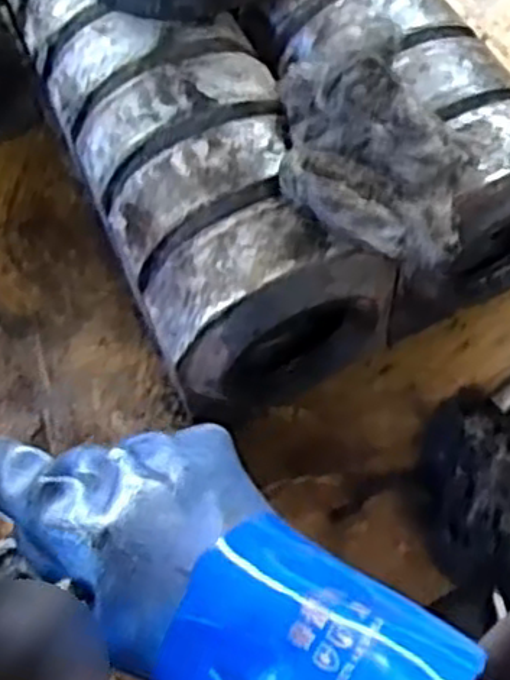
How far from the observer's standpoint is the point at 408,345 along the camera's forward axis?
3.350 feet

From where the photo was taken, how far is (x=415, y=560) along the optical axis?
91.2 cm

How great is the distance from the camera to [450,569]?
2.883ft

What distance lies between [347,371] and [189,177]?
29.7 cm

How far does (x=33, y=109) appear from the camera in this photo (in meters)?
1.175

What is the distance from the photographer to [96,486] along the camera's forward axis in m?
0.417

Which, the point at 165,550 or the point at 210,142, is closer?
the point at 165,550

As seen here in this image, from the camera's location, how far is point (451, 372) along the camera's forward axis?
1.000 m

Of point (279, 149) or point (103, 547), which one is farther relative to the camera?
point (279, 149)

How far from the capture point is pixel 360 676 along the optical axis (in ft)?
1.239

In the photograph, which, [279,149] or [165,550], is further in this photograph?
[279,149]

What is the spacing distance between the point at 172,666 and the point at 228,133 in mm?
564

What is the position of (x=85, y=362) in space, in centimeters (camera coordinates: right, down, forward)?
(-18.5, 2.0, 102.6)

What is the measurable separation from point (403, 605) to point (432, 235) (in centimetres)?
42.7

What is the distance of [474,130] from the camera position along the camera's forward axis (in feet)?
2.716

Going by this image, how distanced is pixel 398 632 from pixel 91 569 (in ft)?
0.417

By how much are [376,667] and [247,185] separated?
1.690 ft

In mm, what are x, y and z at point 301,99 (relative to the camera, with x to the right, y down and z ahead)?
(45, -235, 862)

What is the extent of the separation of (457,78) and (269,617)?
2.072 ft

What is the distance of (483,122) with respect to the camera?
83.6 centimetres

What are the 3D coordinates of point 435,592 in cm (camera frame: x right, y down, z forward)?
(16.7, 22.5, 88.8)
